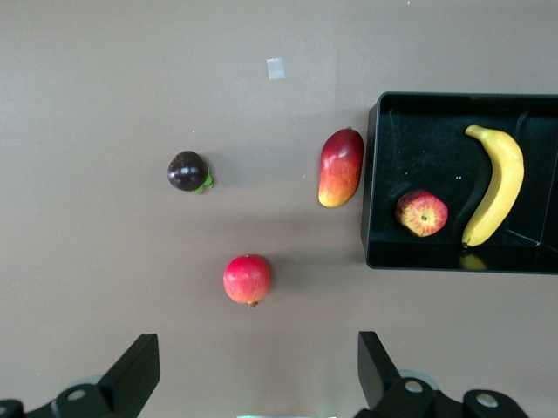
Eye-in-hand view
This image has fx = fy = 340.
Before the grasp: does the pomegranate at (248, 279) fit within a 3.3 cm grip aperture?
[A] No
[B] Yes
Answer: A
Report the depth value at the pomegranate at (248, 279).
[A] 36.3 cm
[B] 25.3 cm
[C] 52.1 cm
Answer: C
